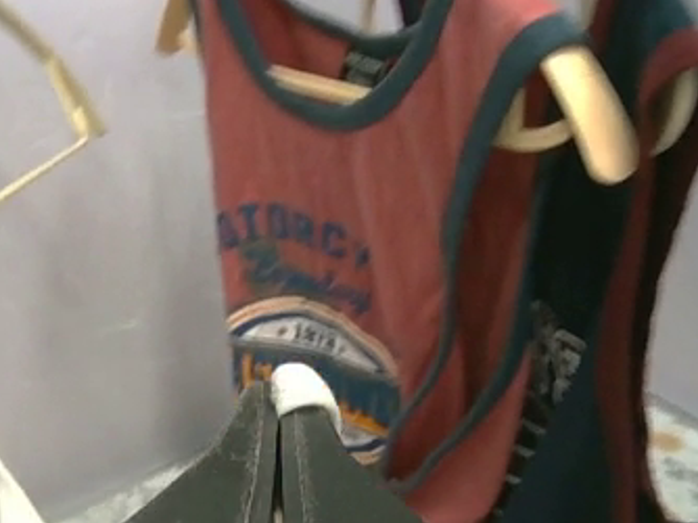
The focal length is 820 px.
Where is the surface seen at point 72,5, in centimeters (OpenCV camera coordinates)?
(-23.0, -21.2, 67.4)

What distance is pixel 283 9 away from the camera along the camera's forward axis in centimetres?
54.8

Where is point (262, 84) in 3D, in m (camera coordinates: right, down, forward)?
(-0.056, -0.113, 0.531)

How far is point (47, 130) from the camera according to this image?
69.6 centimetres

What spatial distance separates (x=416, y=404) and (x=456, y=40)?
0.216 meters

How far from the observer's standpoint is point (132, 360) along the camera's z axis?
2.672 feet

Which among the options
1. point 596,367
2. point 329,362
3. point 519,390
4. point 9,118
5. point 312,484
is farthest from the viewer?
point 9,118

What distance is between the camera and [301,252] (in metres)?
0.570

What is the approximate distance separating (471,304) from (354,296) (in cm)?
10.3

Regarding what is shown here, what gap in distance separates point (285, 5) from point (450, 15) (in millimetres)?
172

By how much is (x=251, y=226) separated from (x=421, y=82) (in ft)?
0.629

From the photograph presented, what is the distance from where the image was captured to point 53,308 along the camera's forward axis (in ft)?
2.469

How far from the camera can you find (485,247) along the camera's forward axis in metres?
0.460

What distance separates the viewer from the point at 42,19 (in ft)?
2.182

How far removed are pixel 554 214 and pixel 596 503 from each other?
0.491 ft

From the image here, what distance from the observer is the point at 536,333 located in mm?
467

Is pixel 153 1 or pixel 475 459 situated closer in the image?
pixel 475 459

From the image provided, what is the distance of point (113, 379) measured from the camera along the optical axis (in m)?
0.809

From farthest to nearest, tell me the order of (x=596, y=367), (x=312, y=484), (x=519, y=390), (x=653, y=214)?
(x=519, y=390), (x=596, y=367), (x=653, y=214), (x=312, y=484)

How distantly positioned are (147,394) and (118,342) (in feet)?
0.232

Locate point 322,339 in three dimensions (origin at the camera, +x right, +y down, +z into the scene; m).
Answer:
(-0.020, 0.057, 0.594)

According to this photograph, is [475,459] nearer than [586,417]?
No

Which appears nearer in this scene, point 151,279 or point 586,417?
point 586,417
